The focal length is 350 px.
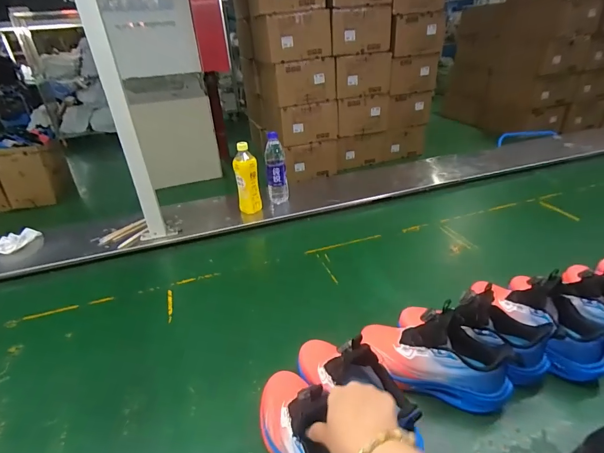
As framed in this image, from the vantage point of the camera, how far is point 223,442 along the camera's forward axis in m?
0.517

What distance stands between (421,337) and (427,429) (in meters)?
0.132

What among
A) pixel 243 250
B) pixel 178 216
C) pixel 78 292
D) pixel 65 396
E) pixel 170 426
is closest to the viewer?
pixel 170 426

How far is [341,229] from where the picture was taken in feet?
3.639

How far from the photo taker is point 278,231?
1.081 m

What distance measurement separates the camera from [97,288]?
840 mm

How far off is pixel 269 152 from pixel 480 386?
845 millimetres

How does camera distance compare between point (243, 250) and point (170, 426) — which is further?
point (243, 250)

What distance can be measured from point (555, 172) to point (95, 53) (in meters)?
1.527

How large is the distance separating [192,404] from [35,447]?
24.2cm

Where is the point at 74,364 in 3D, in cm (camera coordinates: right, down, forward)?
(-43.6, 26.5, 66.8)

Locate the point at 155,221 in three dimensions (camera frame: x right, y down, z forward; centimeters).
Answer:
(-42.4, -1.3, 101.0)

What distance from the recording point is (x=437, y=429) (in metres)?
0.520

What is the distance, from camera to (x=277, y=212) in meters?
1.172

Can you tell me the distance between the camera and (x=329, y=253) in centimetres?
94.3

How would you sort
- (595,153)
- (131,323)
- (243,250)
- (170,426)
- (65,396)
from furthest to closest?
(595,153), (243,250), (131,323), (65,396), (170,426)

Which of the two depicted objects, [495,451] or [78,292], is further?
[78,292]

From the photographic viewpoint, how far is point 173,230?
103.7 cm

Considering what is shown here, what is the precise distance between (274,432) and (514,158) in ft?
6.076

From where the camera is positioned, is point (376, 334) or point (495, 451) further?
point (376, 334)

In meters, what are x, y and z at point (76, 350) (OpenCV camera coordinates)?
(-0.445, 0.245, 0.687)

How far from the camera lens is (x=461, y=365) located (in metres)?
0.512

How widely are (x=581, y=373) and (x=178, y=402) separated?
2.133ft
